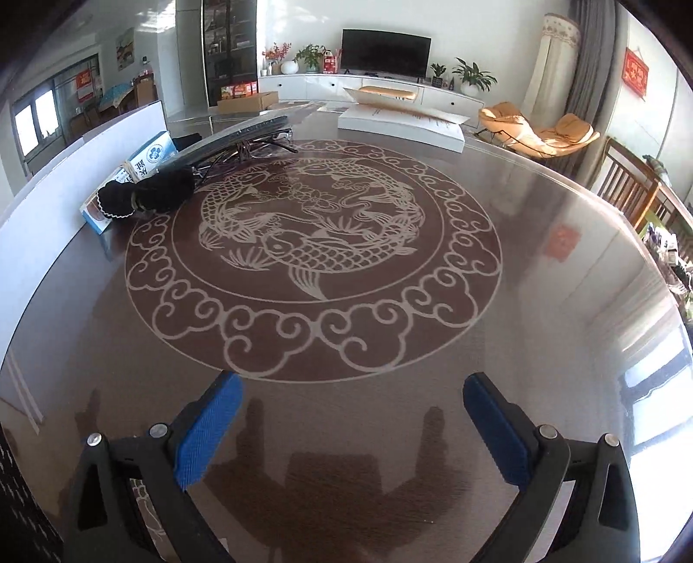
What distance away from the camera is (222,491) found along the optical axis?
9.1 cm

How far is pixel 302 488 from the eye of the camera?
0.319ft

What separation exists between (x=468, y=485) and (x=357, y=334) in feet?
0.340

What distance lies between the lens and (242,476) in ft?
0.319

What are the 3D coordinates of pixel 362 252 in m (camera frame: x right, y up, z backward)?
(0.008, 0.032, -0.190)

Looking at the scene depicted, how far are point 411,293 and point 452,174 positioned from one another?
213 millimetres

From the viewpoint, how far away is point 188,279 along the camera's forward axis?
0.545 feet

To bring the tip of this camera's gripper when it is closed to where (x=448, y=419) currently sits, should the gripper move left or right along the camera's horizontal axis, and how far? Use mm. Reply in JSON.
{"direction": "right", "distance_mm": 49}

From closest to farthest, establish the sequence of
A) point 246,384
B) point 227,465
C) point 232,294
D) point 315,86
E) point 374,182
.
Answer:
point 227,465
point 246,384
point 232,294
point 374,182
point 315,86

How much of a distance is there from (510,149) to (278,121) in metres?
1.994

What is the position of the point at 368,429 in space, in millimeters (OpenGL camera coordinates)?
(9, -64, -117)

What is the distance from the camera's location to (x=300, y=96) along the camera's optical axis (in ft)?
7.372

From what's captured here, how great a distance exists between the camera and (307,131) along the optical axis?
362 mm

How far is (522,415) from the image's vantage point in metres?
0.072

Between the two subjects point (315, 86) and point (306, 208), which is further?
point (315, 86)

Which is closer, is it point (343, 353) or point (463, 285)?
point (343, 353)

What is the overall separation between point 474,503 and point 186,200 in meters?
0.340

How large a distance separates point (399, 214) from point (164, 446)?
22.7cm

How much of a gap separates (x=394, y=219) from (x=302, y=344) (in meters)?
0.135

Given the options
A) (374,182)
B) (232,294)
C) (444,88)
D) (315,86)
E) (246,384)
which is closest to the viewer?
(246,384)

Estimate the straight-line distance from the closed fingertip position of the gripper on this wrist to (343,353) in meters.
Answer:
0.015

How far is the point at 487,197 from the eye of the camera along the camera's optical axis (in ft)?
0.869

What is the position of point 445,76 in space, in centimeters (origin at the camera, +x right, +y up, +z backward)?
(94.2, 220.4, -186.1)

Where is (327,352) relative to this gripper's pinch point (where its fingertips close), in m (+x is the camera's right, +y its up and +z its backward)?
(-0.014, 0.007, -0.012)

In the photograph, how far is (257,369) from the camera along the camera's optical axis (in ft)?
0.432

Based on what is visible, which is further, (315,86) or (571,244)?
(315,86)

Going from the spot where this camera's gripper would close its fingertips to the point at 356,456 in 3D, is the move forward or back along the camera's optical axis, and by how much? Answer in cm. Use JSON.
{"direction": "back", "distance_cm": 2.1}
